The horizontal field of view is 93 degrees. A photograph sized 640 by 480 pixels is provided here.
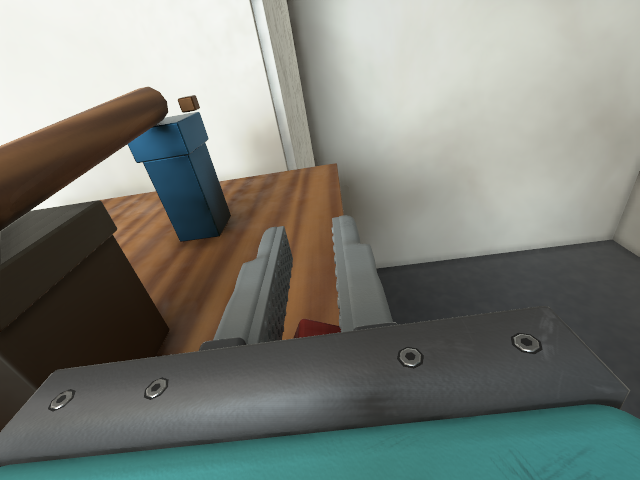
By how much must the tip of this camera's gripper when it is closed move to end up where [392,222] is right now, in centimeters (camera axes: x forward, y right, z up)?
(127.8, 34.3, 8.1)

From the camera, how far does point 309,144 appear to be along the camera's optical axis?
3.704 feet

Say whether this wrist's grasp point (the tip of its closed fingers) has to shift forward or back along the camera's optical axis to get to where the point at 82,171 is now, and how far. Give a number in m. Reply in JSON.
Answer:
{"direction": "forward", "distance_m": 0.067}

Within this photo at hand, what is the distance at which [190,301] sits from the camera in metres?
0.296

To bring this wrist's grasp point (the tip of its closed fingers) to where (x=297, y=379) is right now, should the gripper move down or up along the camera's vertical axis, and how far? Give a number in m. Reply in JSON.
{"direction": "down", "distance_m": 0.027}

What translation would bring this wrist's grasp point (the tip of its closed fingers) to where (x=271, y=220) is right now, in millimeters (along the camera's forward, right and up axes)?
(265, -62, 26)

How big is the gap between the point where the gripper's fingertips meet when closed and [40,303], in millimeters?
146

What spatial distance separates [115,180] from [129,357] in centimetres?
63.2

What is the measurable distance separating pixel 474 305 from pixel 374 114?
87.3 centimetres

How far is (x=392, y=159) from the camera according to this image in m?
1.274

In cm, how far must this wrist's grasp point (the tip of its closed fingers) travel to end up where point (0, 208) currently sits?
16.3

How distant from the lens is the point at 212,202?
391mm

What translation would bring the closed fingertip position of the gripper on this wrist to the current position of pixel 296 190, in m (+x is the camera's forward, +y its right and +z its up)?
(0.344, -0.034, 0.080)

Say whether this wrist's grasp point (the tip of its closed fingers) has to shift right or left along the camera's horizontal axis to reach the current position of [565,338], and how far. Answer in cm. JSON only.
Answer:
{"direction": "right", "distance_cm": 4.8}

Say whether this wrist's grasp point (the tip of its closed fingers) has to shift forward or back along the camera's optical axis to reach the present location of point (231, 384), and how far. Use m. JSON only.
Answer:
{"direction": "back", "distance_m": 0.094}

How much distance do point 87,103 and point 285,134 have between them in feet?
1.314

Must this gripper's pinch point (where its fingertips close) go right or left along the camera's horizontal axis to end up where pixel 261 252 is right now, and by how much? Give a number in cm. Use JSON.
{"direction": "left", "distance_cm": 2.1}

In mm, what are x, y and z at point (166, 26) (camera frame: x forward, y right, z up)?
(549, -276, 384)

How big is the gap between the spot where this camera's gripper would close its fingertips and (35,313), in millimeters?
147

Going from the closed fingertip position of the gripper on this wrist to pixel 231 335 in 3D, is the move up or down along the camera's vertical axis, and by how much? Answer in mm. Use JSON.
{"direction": "down", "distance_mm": 28}
